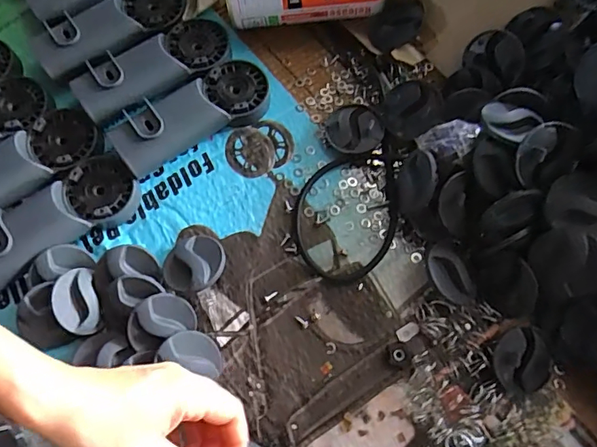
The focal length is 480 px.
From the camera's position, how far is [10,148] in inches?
17.60

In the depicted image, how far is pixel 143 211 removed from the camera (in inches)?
18.61

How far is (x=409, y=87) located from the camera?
0.48m

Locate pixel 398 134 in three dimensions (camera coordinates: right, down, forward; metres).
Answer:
(0.098, -0.087, 0.474)

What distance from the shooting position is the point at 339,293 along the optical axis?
44.2cm

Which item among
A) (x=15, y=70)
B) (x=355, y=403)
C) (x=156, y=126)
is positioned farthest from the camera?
(x=15, y=70)

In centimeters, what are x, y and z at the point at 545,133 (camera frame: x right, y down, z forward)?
(19.9, -7.2, 38.9)

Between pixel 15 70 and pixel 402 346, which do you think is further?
pixel 15 70

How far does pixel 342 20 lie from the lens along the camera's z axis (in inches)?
20.37

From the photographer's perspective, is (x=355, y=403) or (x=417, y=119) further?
(x=417, y=119)

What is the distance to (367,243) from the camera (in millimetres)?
458

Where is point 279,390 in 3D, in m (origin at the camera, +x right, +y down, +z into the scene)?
(-0.016, 0.143, 0.414)

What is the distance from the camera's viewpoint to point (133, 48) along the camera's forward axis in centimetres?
48.9

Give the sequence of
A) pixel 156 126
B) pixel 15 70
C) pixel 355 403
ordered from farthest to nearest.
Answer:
pixel 15 70, pixel 156 126, pixel 355 403

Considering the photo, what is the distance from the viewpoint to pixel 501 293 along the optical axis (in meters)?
0.42

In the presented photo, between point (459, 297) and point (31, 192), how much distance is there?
0.40 metres

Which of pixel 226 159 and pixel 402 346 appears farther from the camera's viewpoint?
pixel 226 159

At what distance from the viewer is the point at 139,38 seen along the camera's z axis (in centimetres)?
49.5

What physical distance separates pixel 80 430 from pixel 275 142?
31.8 centimetres

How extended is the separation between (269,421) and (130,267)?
0.593 ft

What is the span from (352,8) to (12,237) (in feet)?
1.28

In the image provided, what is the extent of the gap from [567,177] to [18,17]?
592mm
